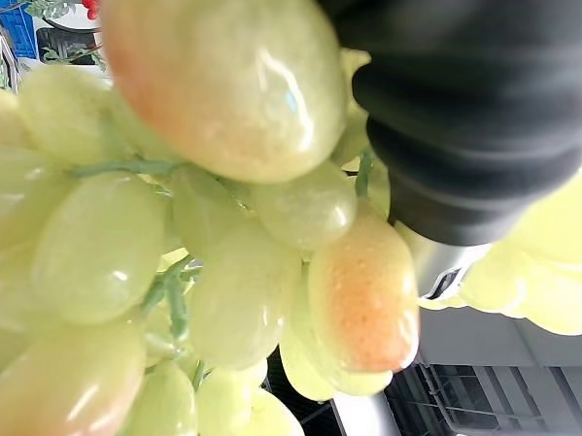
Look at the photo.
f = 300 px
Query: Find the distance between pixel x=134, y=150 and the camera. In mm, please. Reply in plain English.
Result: Around 79 millimetres.
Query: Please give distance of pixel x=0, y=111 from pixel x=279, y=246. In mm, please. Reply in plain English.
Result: Roughly 80 millimetres.
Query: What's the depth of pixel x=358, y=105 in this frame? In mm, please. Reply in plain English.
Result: 62 millimetres from the camera.
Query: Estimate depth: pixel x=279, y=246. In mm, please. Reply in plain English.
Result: About 80 millimetres.
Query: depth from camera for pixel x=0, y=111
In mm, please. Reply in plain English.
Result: It's about 81 millimetres away.
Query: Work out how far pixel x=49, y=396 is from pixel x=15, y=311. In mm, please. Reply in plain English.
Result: Around 23 millimetres, point to point.
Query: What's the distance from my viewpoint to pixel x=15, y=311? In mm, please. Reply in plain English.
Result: Depth: 75 millimetres.
